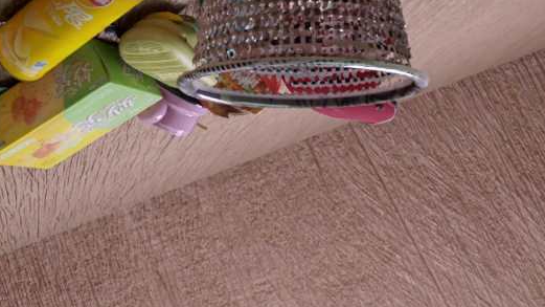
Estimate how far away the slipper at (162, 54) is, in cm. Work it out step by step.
Edges: (118, 43), (196, 43)
Actual span across the line of sight ≈ 9.9 cm
Apparent span = 196 − 118 = 78 px
Focal length ≈ 960 px
Depth = focal length × actual span ÷ apparent span = 960 × 9.9 ÷ 78 = 121.8 cm
